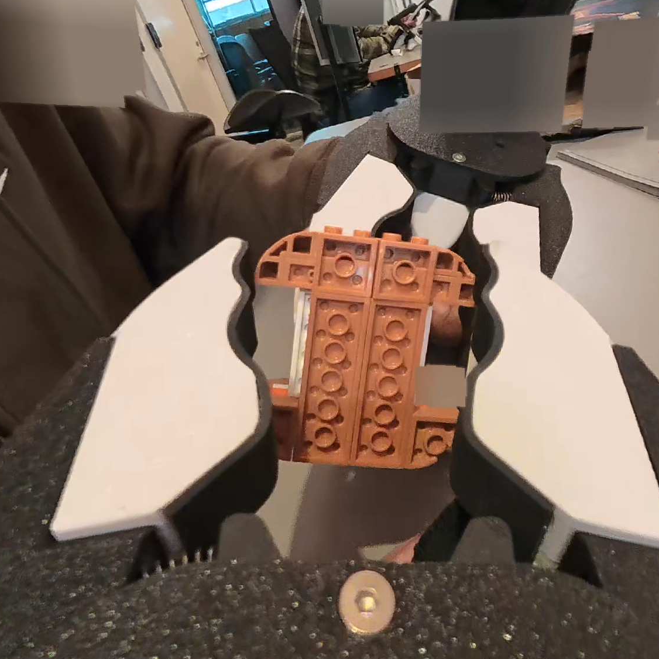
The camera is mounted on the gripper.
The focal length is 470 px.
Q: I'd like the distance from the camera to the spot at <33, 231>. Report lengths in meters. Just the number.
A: 0.272
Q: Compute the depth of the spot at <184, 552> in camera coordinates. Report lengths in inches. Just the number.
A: 2.8
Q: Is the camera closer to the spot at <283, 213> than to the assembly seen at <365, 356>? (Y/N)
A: N
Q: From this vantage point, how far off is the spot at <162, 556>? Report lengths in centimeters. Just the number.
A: 6.9
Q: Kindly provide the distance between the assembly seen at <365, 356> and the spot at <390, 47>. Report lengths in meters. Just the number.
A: 2.145
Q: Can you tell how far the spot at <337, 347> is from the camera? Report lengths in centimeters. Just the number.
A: 12.7
